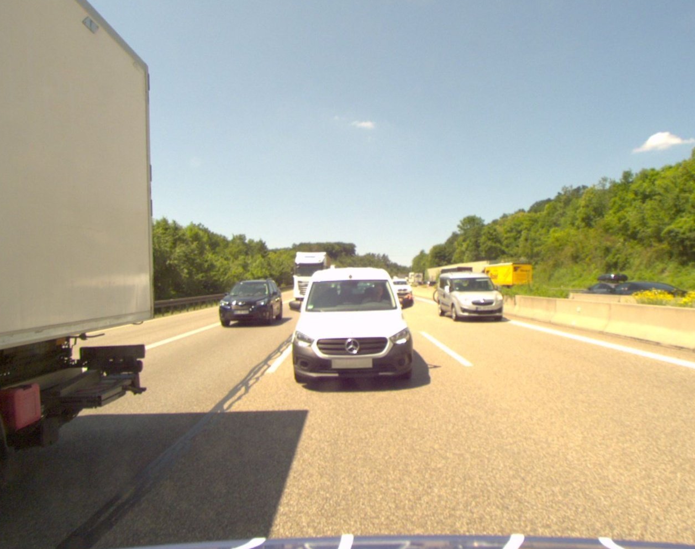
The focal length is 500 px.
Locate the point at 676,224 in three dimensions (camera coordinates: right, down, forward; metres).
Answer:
(33.68, -5.03, 51.62)

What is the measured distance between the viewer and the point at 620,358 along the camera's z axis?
10002 millimetres

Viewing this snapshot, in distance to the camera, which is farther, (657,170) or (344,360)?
(657,170)

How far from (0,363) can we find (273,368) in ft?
22.1

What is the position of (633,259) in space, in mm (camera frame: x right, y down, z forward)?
(34600, -1735, 60748)

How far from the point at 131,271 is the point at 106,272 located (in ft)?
1.79

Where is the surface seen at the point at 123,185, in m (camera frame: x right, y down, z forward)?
(-2.20, -0.87, 4.95)

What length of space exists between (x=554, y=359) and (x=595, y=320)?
454 cm

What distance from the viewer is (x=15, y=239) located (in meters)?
3.30

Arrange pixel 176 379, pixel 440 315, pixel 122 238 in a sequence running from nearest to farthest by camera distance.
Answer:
pixel 122 238, pixel 176 379, pixel 440 315

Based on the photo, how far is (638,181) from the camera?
74.1 m

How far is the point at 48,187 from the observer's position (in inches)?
145

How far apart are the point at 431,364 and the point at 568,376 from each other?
248 cm

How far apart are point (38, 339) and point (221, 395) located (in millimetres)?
4364

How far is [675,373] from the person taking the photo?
8331 mm

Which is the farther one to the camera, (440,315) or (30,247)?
(440,315)

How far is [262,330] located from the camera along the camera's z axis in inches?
689

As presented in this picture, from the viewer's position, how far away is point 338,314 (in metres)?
8.50

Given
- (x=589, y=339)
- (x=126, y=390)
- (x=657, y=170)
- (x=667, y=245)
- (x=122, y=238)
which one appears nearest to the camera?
(x=122, y=238)

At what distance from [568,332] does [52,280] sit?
1407 centimetres

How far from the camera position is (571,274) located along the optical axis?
76.1 meters

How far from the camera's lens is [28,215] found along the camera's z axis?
3442mm

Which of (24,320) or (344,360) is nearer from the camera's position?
(24,320)
